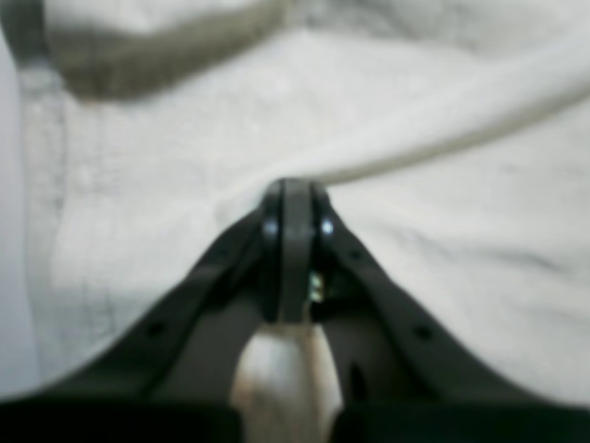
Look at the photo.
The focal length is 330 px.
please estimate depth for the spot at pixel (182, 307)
2.7 in

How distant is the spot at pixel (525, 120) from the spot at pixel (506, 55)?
1.0 in

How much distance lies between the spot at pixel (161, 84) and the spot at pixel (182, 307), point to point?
2.9 in

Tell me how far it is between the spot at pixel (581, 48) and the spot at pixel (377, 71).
3.1 in

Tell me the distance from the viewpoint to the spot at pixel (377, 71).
4.6 in

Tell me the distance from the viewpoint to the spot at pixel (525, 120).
5.0 in

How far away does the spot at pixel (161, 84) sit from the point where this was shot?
4.1 in

